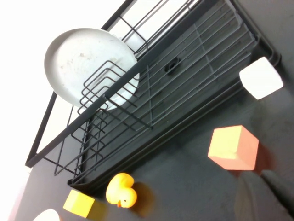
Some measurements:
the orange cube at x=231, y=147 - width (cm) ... 5.4
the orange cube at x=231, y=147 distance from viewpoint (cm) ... 31.4
